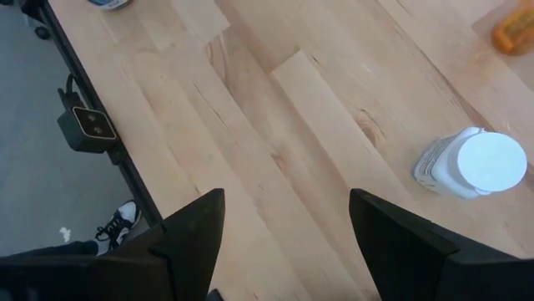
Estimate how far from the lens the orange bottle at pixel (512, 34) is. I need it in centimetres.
23.4 centimetres

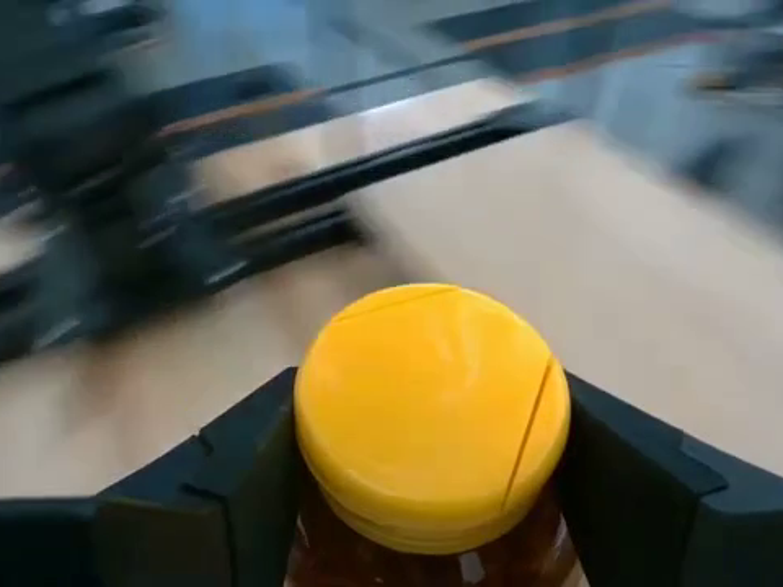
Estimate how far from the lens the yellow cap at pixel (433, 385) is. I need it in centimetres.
8.4 centimetres

